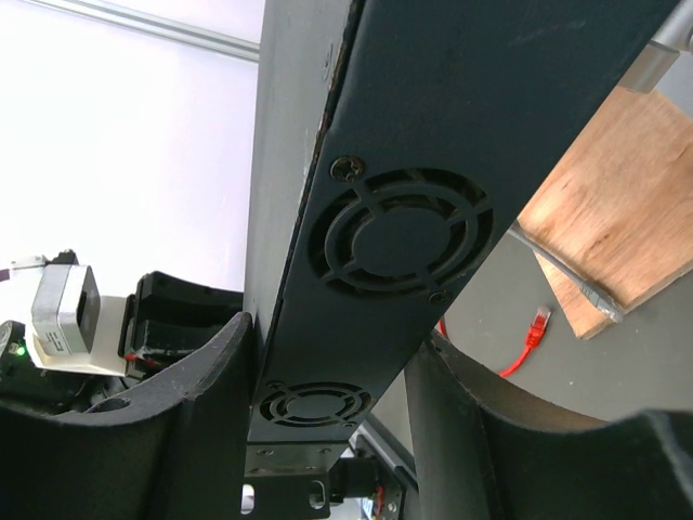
Prompt: Figure out whether point 209,479 or point 57,466 is nearer the camera.
[A] point 57,466
[B] point 209,479
Response: [A]

Prompt: How much further from the lens than point 314,369 is point 5,241?
[A] 133.5 inches
[B] 27.1 inches
[C] 78.4 inches
[D] 46.1 inches
Response: [B]

Prompt: What is the distance between the camera and point 365,361?
[A] 4.7 inches
[B] 9.5 inches
[C] 2.3 inches
Response: [A]

Prompt: Looking at this photo, what's the depth of point 304,298?
[A] 1.8 inches
[B] 3.7 inches
[C] 7.5 inches
Response: [B]

Prompt: need distance point 314,369 to point 304,298
[A] 1.9 inches
[B] 1.4 inches
Response: [B]

Prompt: How far does the camera sit from point 510,454?
[A] 2.5 inches
[B] 1.3 inches
Response: [A]

Prompt: Point 5,241 is how far from point 57,466?
[A] 38.8 inches
[B] 17.7 inches
Response: [A]

